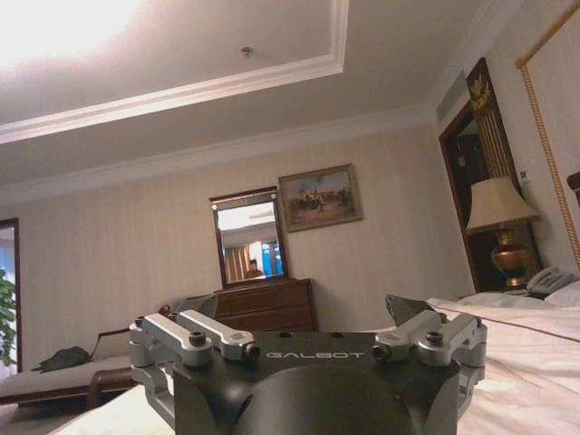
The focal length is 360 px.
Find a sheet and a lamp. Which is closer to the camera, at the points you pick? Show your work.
Sheet: at (528, 393), depth ≈ 65.8 cm
Lamp: at (498, 208), depth ≈ 208.0 cm
Compare the depths: 65.8 < 208.0
Closer to the camera: sheet
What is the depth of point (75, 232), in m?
3.751
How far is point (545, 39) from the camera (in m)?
1.855
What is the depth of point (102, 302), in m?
3.597
